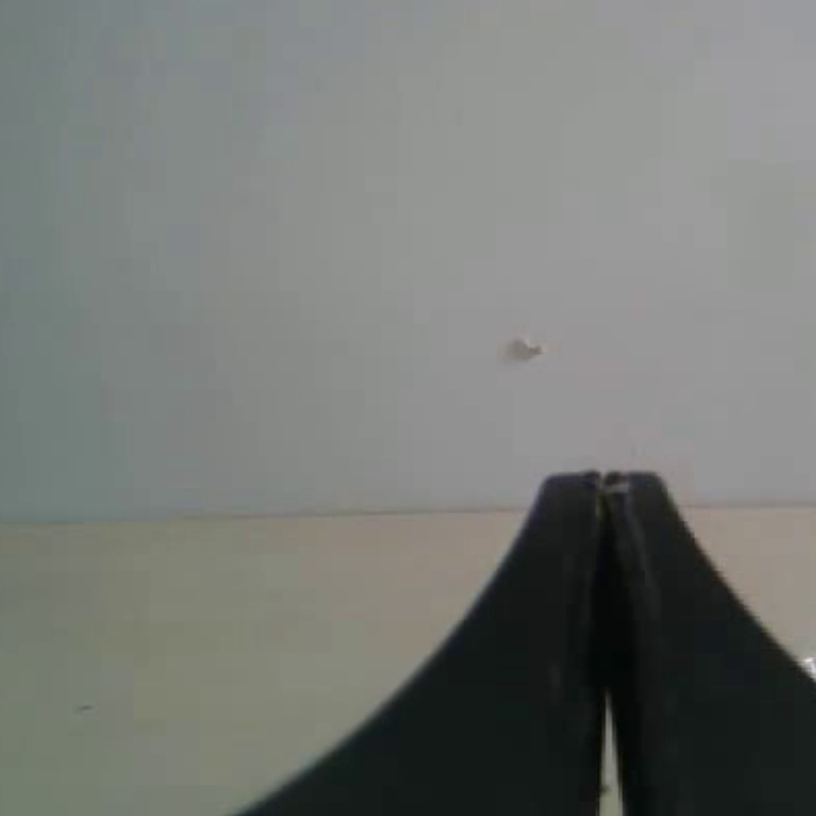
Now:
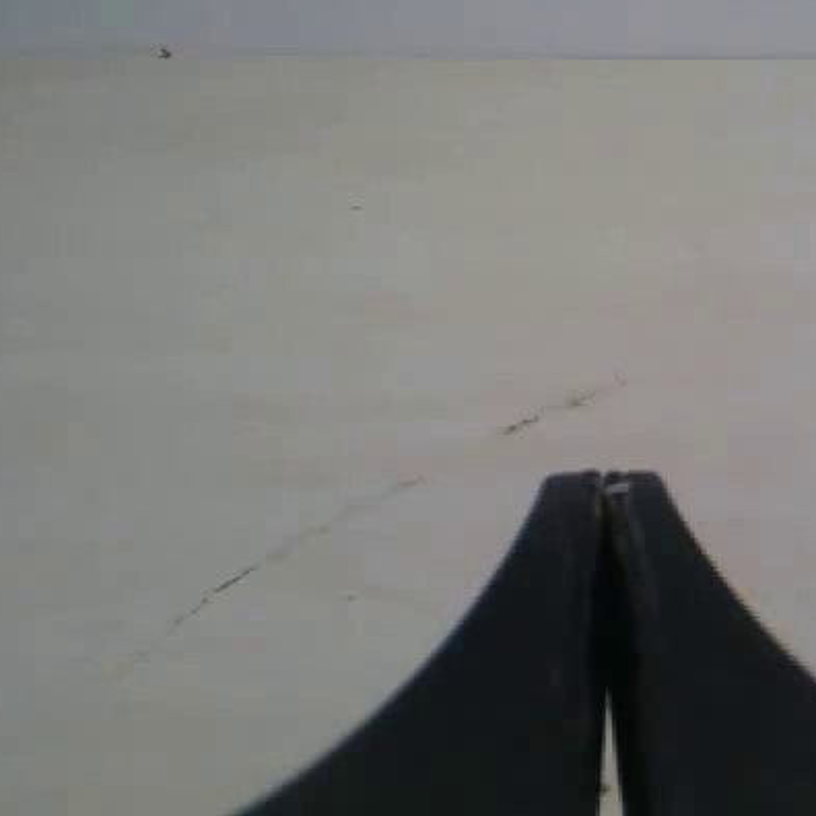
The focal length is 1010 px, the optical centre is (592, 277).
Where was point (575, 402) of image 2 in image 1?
out of view
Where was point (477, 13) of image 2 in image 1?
[242, 478]
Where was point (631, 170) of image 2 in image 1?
[385, 646]
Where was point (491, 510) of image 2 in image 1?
out of view
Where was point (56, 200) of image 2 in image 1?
out of view
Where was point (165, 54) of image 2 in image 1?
out of view
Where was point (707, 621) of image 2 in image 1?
on the gripper
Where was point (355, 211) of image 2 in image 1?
[82, 714]
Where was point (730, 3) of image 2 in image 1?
[488, 465]
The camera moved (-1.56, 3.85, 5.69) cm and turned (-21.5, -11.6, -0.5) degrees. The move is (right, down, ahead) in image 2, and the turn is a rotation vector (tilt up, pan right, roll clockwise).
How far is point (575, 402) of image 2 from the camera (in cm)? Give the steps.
Match in image 1: out of view, so can't triangulate
Depth by eye ≈ 39.2 cm
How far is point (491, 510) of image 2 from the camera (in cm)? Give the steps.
Match in image 1: out of view, so can't triangulate
Depth by eye ≈ 34.6 cm
